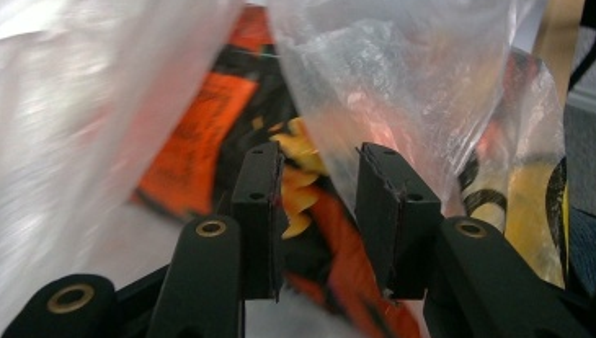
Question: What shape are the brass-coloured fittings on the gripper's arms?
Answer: Round, like small rings

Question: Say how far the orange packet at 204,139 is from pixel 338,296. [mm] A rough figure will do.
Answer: 92 millimeters

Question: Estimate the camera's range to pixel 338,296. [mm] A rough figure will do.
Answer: 143 millimeters

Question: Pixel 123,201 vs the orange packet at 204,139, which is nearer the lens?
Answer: the orange packet at 204,139

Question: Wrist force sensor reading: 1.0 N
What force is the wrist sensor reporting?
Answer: The wrist force sensor is reporting 1.0 N.

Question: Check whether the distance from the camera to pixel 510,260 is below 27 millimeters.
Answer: no

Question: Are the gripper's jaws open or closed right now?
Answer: Open, with a gap between them

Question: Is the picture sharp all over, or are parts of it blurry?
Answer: Parts of it are blurry, especially the plastic on the left side.

